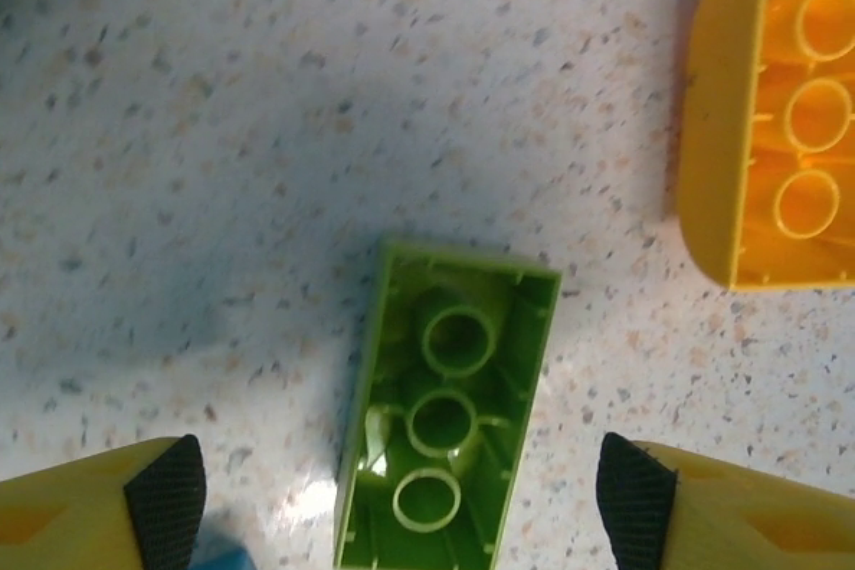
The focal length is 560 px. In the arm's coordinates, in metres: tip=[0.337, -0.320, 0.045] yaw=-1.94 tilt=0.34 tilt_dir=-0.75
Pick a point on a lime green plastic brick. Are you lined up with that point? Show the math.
Lime green plastic brick: at (445, 472)
Spot straight below the gripper: (393, 434)
Error right in the image ≈ 0.010 m
Error up in the image ≈ -0.008 m
Image right, in the arm's axes = (cos(yaw), sin(yaw)) = (cos(-1.94), sin(-1.94)) = (-0.361, -0.933)
Image up, in the arm's axes = (-sin(yaw), cos(yaw)) = (0.933, -0.361)
Move = error right · image right + error up · image up = 0.010 · (-0.361, -0.933) + (-0.008) · (0.933, -0.361) = (-0.011, -0.006) m
Target = tip + move = (0.337, -0.320) + (-0.011, -0.006) = (0.326, -0.326) m
Distance to move = √((-0.011)² + (-0.006)²) = 0.013 m
Lined up (within 0.02 m)? 0.013 < 0.02, so yes
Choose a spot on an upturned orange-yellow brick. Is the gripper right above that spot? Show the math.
Upturned orange-yellow brick: at (776, 104)
Spot straight below the gripper: (393, 434)
Error right in the image ≈ 0.071 m
Error up in the image ≈ 0.062 m
Image right, in the arm's axes = (cos(yaw), sin(yaw)) = (cos(-1.94), sin(-1.94)) = (-0.361, -0.933)
Image up, in the arm's axes = (-sin(yaw), cos(yaw)) = (0.933, -0.361)
Move = error right · image right + error up · image up = 0.071 · (-0.361, -0.933) + 0.062 · (0.933, -0.361) = (0.032, -0.089) m
Target = tip + move = (0.337, -0.320) + (0.032, -0.089) = (0.369, -0.409) m
Distance to move = √(0.032² + (-0.089)²) = 0.095 m
Lined up (within 0.02 m)? 0.095 ≥ 0.02, so no
